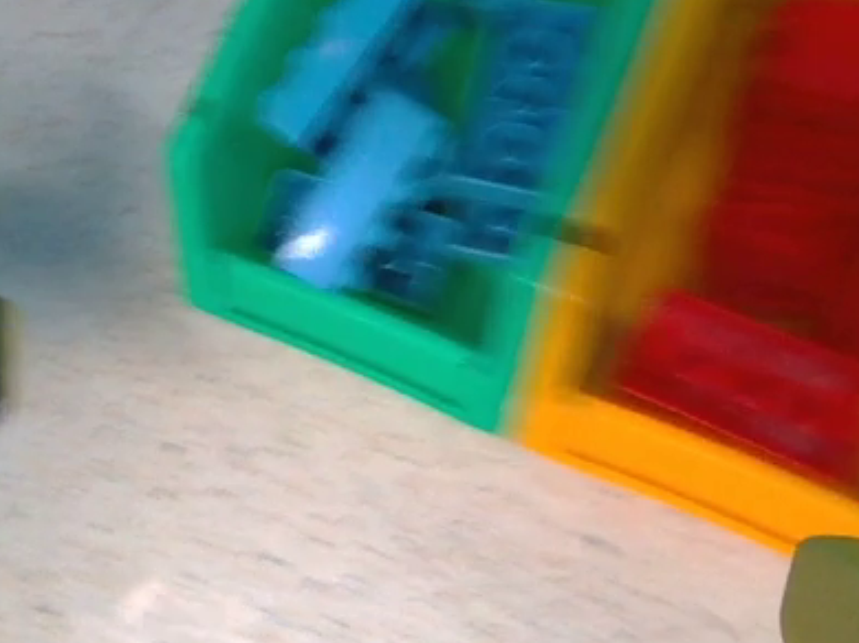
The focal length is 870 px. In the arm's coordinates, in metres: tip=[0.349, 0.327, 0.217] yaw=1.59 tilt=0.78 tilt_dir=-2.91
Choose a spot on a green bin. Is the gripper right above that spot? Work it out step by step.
Green bin: at (327, 315)
Going straight down, the gripper lands at: (508, 547)
Offset right in the picture ≈ -0.052 m
Offset up in the picture ≈ 0.072 m
Picture right, in the arm's axes = (cos(yaw), sin(yaw)) = (cos(1.59), sin(1.59)) = (-0.019, 1.000)
Picture up, in the arm's axes = (-sin(yaw), cos(yaw)) = (-1.000, -0.019)
Move = offset right * picture right + offset up * picture up = -0.052 * (-0.019, 1.000) + 0.072 * (-1.000, -0.019) = (-0.071, -0.053) m
Target = tip + move = (0.349, 0.327) + (-0.071, -0.053) = (0.278, 0.274) m
Length of the move = sqrt((-0.071)^2 + (-0.053)^2) = 0.089 m
Lined up (within 0.02 m)? 0.089 >= 0.02, so no
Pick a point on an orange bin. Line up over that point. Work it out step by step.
Orange bin: at (699, 461)
Going straight down, the gripper lands at: (508, 547)
Offset right in the picture ≈ 0.056 m
Offset up in the picture ≈ 0.023 m
Picture right, in the arm's axes = (cos(yaw), sin(yaw)) = (cos(1.59), sin(1.59)) = (-0.019, 1.000)
Picture up, in the arm's axes = (-sin(yaw), cos(yaw)) = (-1.000, -0.019)
Move = offset right * picture right + offset up * picture up = 0.056 * (-0.019, 1.000) + 0.023 * (-1.000, -0.019) = (-0.024, 0.056) m
Target = tip + move = (0.349, 0.327) + (-0.024, 0.056) = (0.325, 0.383) m
Length of the move = sqrt((-0.024)^2 + 0.056^2) = 0.061 m
Lined up before the move (within 0.02 m)? 0.061 >= 0.02, so no
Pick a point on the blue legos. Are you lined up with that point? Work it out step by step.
Blue legos: at (401, 155)
Going straight down, the gripper lands at: (508, 547)
Offset right in the picture ≈ -0.023 m
Offset up in the picture ≈ 0.117 m
Picture right, in the arm's axes = (cos(yaw), sin(yaw)) = (cos(1.59), sin(1.59)) = (-0.019, 1.000)
Picture up, in the arm's axes = (-sin(yaw), cos(yaw)) = (-1.000, -0.019)
Move = offset right * picture right + offset up * picture up = -0.023 * (-0.019, 1.000) + 0.117 * (-1.000, -0.019) = (-0.117, -0.025) m
Target = tip + move = (0.349, 0.327) + (-0.117, -0.025) = (0.232, 0.302) m
Length of the move = sqrt((-0.117)^2 + (-0.025)^2) = 0.120 m
Lined up (within 0.02 m)? 0.120 >= 0.02, so no
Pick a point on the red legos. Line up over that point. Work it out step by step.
Red legos: at (833, 232)
Going straight down, the gripper lands at: (508, 547)
Offset right in the picture ≈ 0.103 m
Offset up in the picture ≈ 0.089 m
Picture right, in the arm's axes = (cos(yaw), sin(yaw)) = (cos(1.59), sin(1.59)) = (-0.019, 1.000)
Picture up, in the arm's axes = (-sin(yaw), cos(yaw)) = (-1.000, -0.019)
Move = offset right * picture right + offset up * picture up = 0.103 * (-0.019, 1.000) + 0.089 * (-1.000, -0.019) = (-0.091, 0.101) m
Target = tip + move = (0.349, 0.327) + (-0.091, 0.101) = (0.258, 0.428) m
Length of the move = sqrt((-0.091)^2 + 0.101^2) = 0.136 m
Lined up before the move (within 0.02 m)? 0.136 >= 0.02, so no
